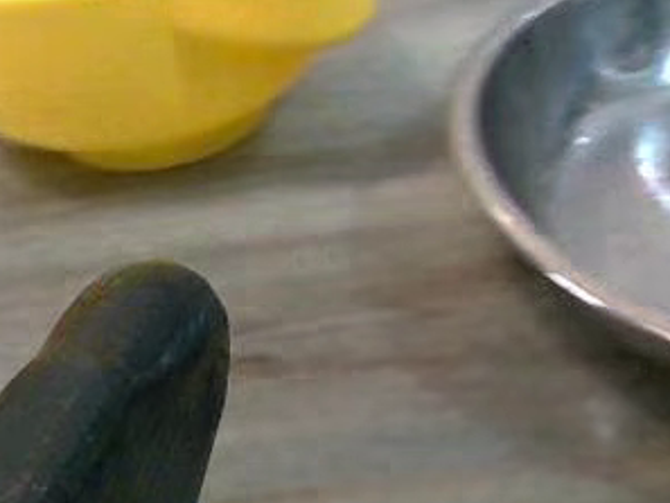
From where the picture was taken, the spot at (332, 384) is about 6.4 inches away.
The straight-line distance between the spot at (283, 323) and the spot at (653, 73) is 4.2 inches.
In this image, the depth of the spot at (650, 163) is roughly 7.8 inches.
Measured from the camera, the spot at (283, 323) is 7.0 inches away.
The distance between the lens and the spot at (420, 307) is 6.9 inches.
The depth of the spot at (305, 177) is 8.4 inches.
